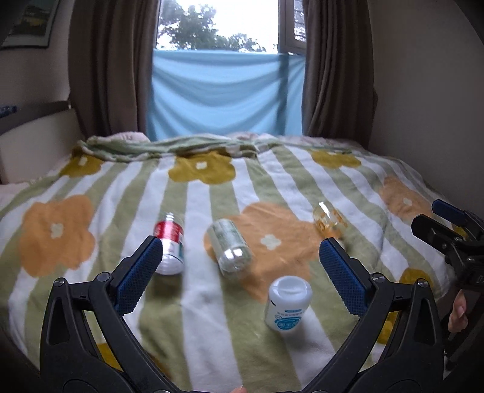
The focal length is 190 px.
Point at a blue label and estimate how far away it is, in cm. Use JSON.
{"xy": [289, 323], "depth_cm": 19.7}
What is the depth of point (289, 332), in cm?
20.2
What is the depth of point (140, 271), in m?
0.078
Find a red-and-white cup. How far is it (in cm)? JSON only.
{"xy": [169, 247], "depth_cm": 28.6}
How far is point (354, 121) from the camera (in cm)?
114.3
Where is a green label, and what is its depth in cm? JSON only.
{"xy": [231, 246], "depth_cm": 29.5}
